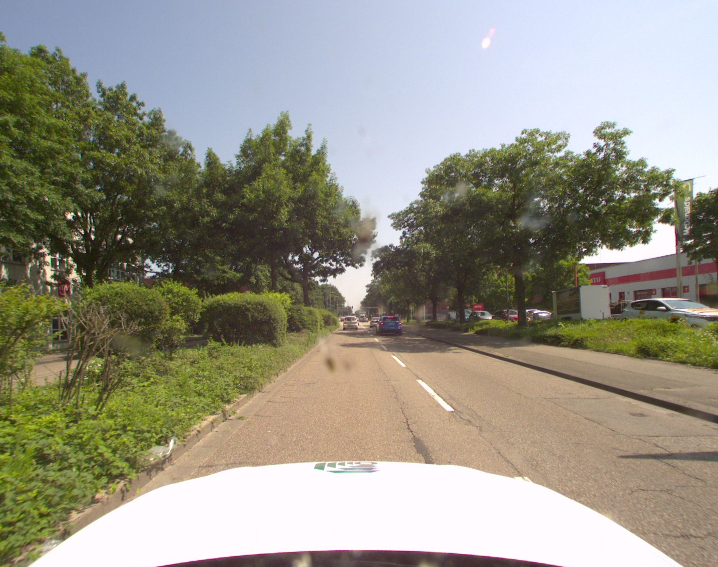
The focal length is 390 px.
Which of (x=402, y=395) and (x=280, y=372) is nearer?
(x=402, y=395)

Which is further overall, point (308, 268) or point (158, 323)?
point (308, 268)

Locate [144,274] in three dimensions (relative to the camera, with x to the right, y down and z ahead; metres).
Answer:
(-21.13, -0.90, 37.34)

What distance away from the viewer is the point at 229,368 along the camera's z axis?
8.10 meters

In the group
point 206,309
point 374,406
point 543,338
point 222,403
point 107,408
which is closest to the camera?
point 107,408

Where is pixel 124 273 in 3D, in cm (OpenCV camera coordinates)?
(-2592, -106, 4175)

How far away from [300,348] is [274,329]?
9.59 ft

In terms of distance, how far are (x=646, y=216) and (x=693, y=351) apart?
11389 millimetres

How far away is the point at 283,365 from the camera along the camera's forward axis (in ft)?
34.6

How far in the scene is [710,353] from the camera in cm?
929

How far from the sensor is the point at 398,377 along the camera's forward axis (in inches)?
373

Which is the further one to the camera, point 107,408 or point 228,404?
point 228,404

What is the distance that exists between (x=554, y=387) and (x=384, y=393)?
3671 millimetres

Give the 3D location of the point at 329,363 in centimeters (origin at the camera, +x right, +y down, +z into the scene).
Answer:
(-101, 259, 1249)

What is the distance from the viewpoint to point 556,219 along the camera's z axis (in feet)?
66.2

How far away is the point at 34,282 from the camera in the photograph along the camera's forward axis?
29.2 m

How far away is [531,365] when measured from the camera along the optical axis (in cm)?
1131

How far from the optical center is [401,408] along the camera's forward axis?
6.31 metres

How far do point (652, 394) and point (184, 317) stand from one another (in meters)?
10.9

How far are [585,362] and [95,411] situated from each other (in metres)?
11.4

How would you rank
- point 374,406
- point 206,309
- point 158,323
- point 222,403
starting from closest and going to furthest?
point 222,403
point 374,406
point 158,323
point 206,309

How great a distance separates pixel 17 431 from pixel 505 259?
24.3 metres

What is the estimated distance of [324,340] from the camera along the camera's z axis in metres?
25.3
